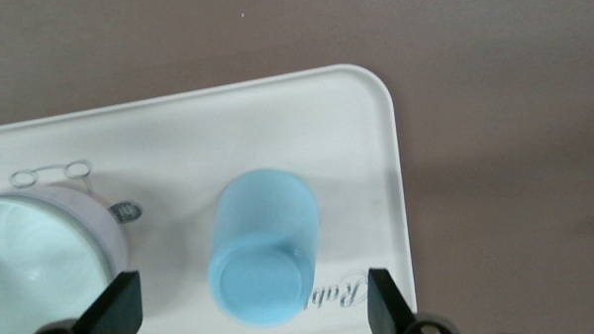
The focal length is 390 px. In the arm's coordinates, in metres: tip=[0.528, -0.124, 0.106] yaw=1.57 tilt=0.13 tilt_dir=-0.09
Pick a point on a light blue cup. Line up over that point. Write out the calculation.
Light blue cup: at (262, 246)
Going straight down, the gripper lands at: (260, 241)
Error right in the picture ≈ 0.001 m
Error up in the picture ≈ -0.001 m
Picture right, in the arm's axes = (cos(yaw), sin(yaw)) = (cos(1.57), sin(1.57)) = (0.001, 1.000)
Picture up, in the arm's axes = (-sin(yaw), cos(yaw)) = (-1.000, 0.001)
Move = error right × picture right + error up × picture up = 0.001 × (0.001, 1.000) + (-0.001) × (-1.000, 0.001) = (0.001, 0.001) m
Goal = tip + move = (0.528, -0.124) + (0.001, 0.001) = (0.529, -0.123) m
Length of the move = √(0.001² + 0.001²) = 0.001 m
Lined up before moving (within 0.02 m)? 0.001 < 0.02, so yes
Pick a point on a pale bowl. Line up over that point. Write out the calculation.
Pale bowl: at (30, 262)
Going straight down, the gripper lands at: (260, 241)
Error right in the picture ≈ -0.171 m
Error up in the picture ≈ -0.049 m
Picture right, in the arm's axes = (cos(yaw), sin(yaw)) = (cos(1.57), sin(1.57)) = (0.001, 1.000)
Picture up, in the arm's axes = (-sin(yaw), cos(yaw)) = (-1.000, 0.001)
Move = error right × picture right + error up × picture up = -0.171 × (0.001, 1.000) + (-0.049) × (-1.000, 0.001) = (0.049, -0.171) m
Goal = tip + move = (0.528, -0.124) + (0.049, -0.171) = (0.577, -0.295) m
Length of the move = √(0.049² + (-0.171)²) = 0.178 m
Lined up before moving (within 0.02 m)? 0.178 ≥ 0.02, so no
